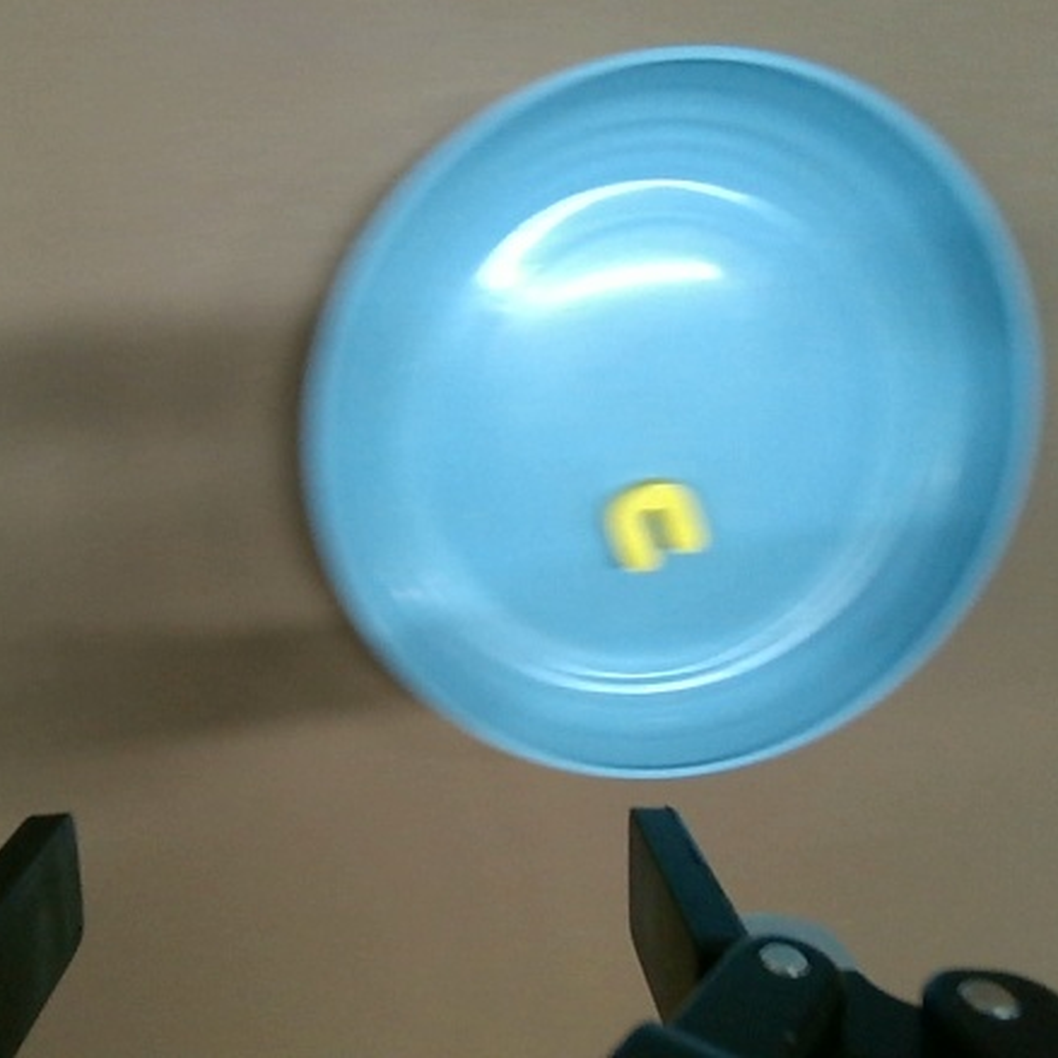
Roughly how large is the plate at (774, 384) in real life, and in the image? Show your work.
True size: about 20.1 cm
Edge pixels: (302, 413), (1039, 413)
Apparent size = 1039 - 302 = 737 px
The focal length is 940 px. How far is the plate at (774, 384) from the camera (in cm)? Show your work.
Distance = focal length * true size / apparent size = 940 * 20.1 / 737 = 25.6 cm
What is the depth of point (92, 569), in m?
0.267
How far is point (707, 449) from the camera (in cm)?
27.0
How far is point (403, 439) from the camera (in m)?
0.257
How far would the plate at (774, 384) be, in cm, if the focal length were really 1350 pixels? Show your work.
Distance = focal length * true size / apparent size = 1350 * 20.1 / 737 = 36.8 cm
